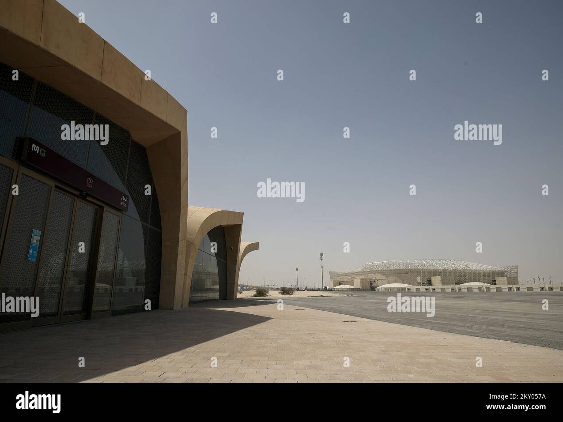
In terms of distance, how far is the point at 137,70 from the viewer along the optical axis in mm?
9271

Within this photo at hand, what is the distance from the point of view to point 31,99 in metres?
7.82

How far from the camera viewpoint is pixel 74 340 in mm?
6629

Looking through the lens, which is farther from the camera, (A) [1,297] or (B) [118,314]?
(B) [118,314]

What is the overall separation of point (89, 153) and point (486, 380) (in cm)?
1119

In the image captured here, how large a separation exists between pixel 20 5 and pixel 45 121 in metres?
3.00

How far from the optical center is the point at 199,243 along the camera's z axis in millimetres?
18472

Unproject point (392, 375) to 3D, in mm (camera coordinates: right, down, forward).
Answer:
(1579, 2353, 4617)

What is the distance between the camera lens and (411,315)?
51.4 feet

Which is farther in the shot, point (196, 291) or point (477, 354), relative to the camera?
point (196, 291)

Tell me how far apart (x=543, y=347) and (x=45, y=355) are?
993 cm

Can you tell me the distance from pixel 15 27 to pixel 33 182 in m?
3.49

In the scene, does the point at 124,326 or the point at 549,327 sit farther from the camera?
the point at 549,327

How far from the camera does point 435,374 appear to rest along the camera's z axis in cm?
473

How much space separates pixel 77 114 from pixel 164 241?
24.2 ft

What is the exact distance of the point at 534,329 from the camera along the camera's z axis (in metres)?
10.5

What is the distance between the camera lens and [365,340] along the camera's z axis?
7.78m

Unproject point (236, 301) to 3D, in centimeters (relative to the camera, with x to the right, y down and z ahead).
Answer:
(-386, 770, 2757)

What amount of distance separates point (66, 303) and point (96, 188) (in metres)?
3.47

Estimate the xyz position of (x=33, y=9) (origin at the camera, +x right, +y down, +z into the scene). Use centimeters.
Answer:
(-479, -390, 623)

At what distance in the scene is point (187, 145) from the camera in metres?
13.3
